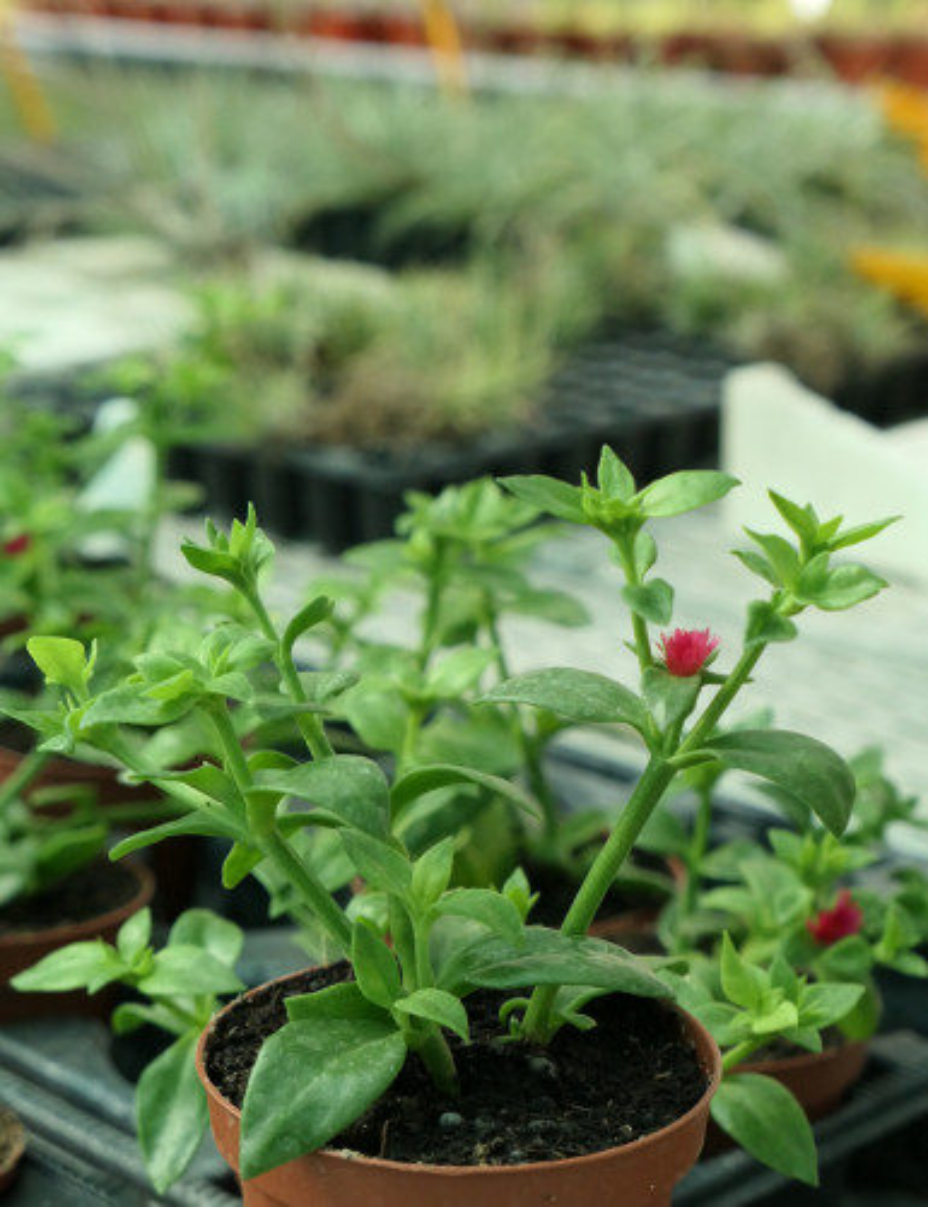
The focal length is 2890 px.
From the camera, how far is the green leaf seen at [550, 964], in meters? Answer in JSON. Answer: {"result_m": 0.61}
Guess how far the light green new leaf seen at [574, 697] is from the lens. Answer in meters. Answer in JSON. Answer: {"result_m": 0.62}
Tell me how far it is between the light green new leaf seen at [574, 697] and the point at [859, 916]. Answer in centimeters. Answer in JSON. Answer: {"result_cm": 19}
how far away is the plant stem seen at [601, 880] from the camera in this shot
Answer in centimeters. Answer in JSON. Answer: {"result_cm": 63}
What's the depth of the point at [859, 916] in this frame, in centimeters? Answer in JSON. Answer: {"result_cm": 77}
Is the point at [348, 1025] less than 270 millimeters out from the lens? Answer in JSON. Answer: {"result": false}
